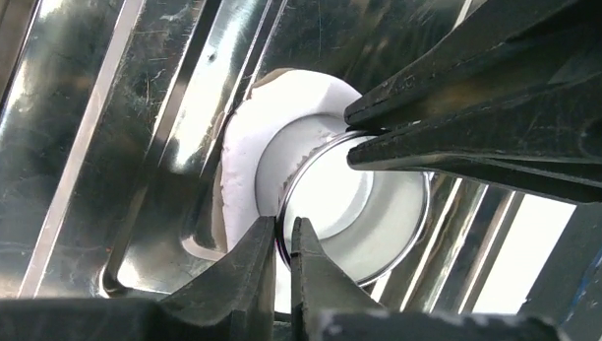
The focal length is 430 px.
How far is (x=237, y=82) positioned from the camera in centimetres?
15.5

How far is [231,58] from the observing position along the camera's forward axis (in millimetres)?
152

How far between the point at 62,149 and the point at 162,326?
0.115 metres

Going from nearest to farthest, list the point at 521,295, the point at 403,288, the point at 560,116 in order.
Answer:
the point at 560,116, the point at 403,288, the point at 521,295

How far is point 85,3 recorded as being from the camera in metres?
0.127

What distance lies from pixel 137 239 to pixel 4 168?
0.047 m

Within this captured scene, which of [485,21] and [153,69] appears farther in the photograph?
[153,69]

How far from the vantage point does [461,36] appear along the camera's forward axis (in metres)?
0.108

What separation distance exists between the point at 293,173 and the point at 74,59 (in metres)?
0.079

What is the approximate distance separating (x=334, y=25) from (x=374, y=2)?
0.068ft

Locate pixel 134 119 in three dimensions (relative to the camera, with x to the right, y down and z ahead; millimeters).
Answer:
(-56, -17, 141)

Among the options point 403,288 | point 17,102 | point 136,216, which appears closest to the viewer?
point 17,102

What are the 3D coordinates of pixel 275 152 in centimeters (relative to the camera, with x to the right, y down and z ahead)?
(-1.0, -0.7, 16.3)

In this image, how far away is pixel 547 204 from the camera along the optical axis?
27.1cm

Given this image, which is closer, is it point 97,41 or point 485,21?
point 485,21

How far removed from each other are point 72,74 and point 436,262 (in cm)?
19.4

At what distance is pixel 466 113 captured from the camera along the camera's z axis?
0.350ft

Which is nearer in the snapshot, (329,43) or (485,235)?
(329,43)

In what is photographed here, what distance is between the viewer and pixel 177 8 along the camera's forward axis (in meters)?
0.139

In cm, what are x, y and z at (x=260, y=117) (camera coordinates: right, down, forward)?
(-1.5, -2.0, 15.9)

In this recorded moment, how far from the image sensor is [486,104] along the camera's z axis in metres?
0.103

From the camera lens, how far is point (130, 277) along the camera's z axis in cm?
15.4

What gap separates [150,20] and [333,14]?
6.9 cm
